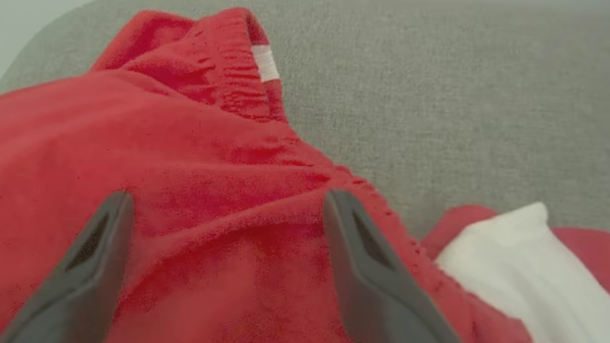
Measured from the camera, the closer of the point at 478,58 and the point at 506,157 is the point at 506,157.
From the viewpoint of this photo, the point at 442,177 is 19.8 cm away.
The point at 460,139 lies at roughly 21.2 cm from the camera.
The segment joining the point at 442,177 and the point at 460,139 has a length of 2.4 cm.
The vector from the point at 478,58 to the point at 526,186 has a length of 8.1 cm.
